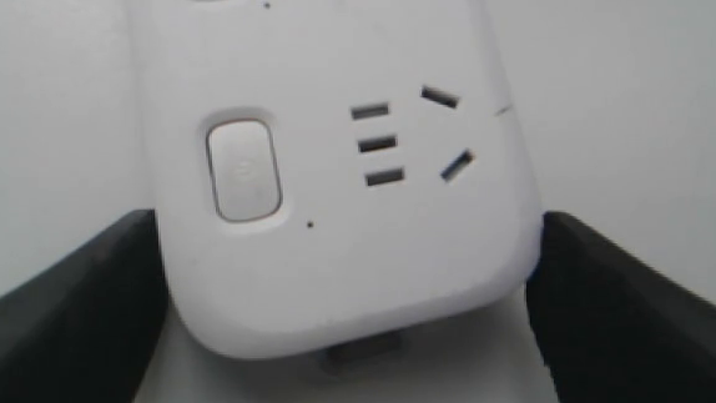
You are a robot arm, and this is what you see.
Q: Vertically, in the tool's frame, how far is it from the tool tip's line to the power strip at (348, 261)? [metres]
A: 0.018 up
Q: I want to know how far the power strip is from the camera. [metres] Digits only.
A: 0.095
